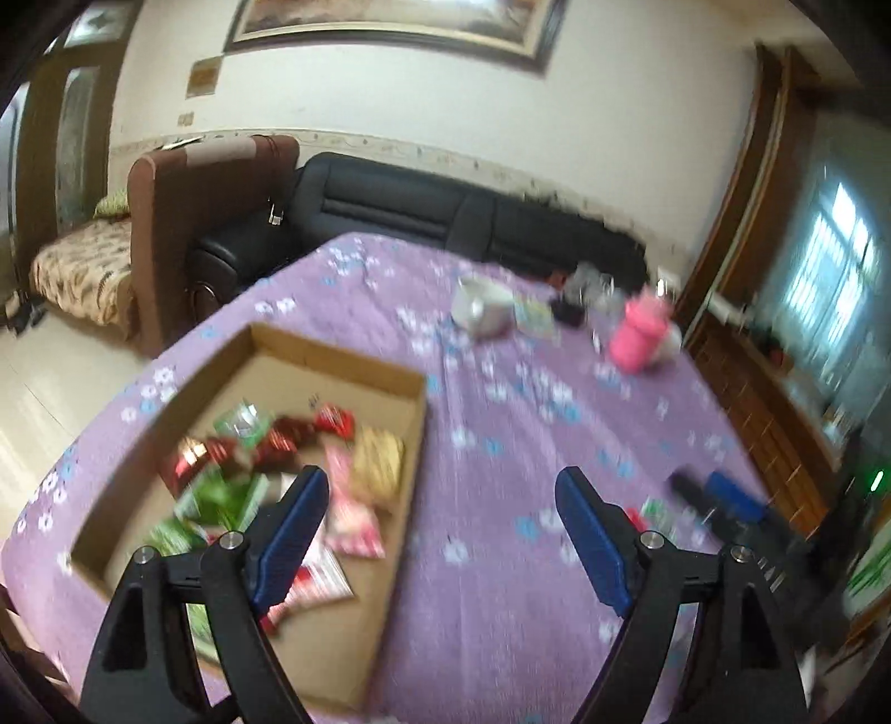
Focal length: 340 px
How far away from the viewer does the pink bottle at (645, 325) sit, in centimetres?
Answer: 49 cm
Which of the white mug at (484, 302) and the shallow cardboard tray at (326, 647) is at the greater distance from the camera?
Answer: The white mug
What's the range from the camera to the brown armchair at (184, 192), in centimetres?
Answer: 83 cm
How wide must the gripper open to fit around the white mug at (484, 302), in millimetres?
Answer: 86 mm
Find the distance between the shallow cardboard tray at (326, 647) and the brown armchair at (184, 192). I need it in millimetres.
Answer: 1363 mm
